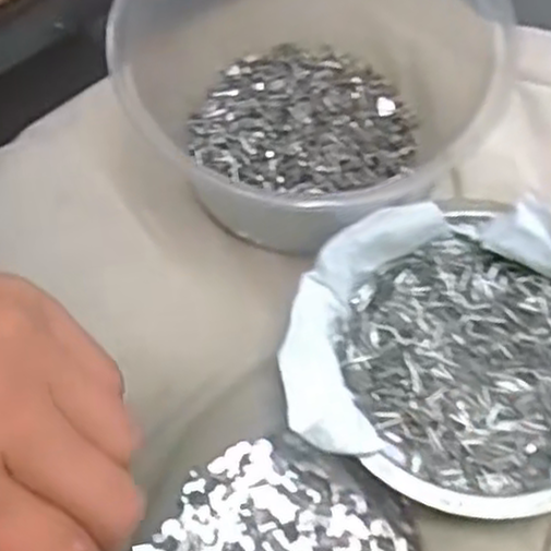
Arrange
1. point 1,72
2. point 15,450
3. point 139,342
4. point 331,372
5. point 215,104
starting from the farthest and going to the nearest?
point 1,72 > point 215,104 > point 139,342 > point 331,372 > point 15,450

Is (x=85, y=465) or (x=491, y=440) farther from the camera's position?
(x=491, y=440)

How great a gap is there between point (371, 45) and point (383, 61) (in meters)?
0.010

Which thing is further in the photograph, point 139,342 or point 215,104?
point 215,104

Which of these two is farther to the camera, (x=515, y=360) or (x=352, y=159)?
(x=352, y=159)

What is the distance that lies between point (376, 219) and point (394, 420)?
7.4 centimetres

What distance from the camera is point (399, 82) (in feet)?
1.262

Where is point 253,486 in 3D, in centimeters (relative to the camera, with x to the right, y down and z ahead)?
(-0.8, 7.6, 30.6)

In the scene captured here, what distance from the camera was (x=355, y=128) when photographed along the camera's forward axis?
0.369 m

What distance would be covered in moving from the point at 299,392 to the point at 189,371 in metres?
0.053

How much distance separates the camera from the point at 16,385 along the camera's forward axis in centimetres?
20.3

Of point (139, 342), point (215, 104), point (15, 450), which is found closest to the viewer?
point (15, 450)

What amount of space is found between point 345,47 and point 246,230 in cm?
10.3

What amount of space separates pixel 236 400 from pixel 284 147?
0.110m

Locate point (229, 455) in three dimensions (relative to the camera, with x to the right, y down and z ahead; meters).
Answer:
(-0.017, 0.066, 0.312)

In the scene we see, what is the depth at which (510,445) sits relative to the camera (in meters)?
0.312

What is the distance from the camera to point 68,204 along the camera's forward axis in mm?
361

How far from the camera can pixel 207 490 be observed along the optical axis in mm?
307

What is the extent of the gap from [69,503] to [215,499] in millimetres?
107

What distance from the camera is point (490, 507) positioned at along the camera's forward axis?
28.6cm

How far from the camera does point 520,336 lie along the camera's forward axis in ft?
1.092

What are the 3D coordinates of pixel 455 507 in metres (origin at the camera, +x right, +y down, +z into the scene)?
(0.061, 0.079, 0.286)

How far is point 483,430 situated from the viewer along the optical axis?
1.035ft
